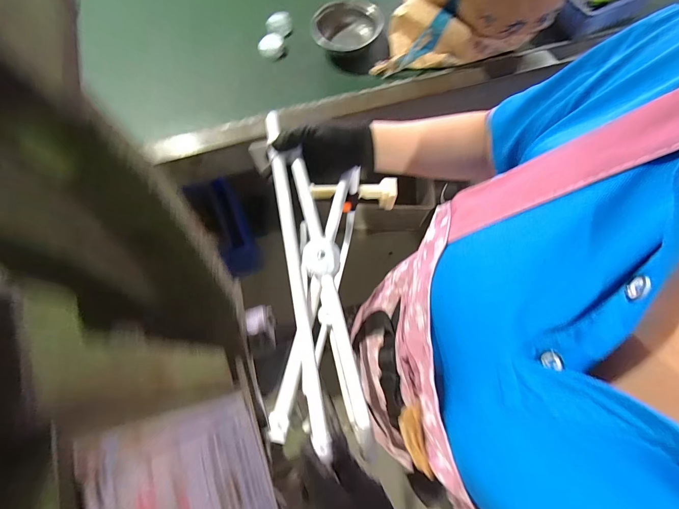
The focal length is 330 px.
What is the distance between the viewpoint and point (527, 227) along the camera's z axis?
0.650 ft

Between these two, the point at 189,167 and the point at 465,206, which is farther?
the point at 189,167

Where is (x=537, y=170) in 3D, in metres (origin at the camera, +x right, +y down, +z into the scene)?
(0.123, -0.052, 0.206)

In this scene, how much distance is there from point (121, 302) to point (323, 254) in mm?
283

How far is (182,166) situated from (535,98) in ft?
2.04

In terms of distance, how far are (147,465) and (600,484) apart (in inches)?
7.22

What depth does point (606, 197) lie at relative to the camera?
0.17 m

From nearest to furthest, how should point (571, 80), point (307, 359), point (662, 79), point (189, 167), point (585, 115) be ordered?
1. point (662, 79)
2. point (585, 115)
3. point (571, 80)
4. point (307, 359)
5. point (189, 167)

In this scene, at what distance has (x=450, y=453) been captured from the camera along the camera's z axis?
0.21 m

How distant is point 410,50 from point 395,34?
79 mm

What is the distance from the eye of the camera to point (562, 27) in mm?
697

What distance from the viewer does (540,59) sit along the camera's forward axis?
710mm

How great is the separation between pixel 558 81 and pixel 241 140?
54.3cm

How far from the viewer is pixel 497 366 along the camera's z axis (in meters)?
0.19

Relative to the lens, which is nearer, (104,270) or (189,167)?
(104,270)

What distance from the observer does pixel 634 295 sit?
147 millimetres

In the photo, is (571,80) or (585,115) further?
(571,80)

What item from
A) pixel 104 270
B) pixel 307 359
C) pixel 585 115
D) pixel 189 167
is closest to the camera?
pixel 104 270

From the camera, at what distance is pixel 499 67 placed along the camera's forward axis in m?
0.70

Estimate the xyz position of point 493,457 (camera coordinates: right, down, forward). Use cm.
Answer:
(8.5, 11.3, 18.4)

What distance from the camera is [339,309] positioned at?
0.41 metres

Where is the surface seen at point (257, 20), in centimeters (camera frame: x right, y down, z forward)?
(-34.7, -99.9, 142.1)

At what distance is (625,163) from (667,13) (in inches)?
4.46
